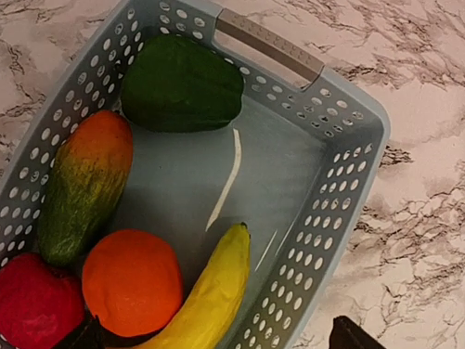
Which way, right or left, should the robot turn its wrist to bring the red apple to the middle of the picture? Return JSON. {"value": "left"}
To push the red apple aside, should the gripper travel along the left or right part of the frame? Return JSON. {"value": "left"}
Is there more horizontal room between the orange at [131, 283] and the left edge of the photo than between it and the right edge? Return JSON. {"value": "no"}
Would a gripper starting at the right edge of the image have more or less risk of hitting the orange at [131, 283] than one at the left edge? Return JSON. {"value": "less"}
